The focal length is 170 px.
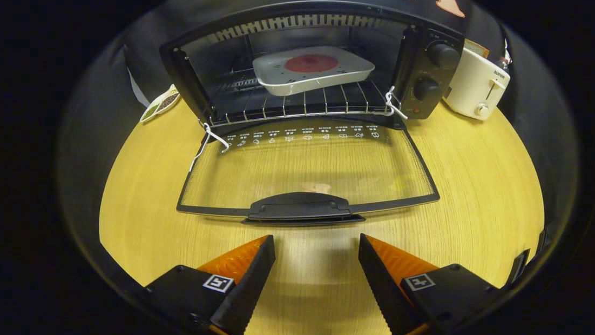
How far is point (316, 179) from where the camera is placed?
0.188 metres

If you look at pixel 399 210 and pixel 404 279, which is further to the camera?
pixel 399 210

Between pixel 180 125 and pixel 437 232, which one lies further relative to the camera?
pixel 180 125

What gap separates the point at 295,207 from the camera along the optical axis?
0.141 m

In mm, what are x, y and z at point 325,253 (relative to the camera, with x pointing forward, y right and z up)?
(147, 24, -96)

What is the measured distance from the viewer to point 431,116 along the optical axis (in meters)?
0.225

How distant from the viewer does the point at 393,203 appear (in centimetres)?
13.2

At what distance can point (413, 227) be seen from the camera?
14.2 centimetres

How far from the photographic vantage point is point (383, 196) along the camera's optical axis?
162mm

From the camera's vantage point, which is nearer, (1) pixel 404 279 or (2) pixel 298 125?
(1) pixel 404 279

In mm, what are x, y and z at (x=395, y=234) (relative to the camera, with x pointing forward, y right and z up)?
(143, 97, -79)

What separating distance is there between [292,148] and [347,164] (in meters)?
0.071

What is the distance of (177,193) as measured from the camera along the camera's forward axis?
0.659 feet

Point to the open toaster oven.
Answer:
[304,73]

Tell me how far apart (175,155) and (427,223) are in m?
0.380

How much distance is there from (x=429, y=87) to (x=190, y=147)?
0.356 meters

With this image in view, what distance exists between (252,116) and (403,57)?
19.9 cm

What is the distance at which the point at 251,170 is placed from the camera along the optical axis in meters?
0.205
